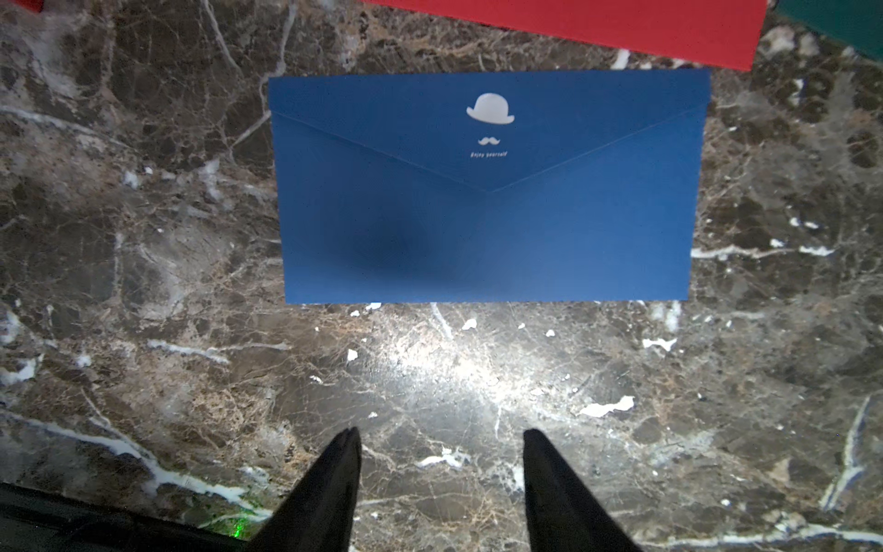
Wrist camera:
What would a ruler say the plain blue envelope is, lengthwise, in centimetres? 21.9 cm
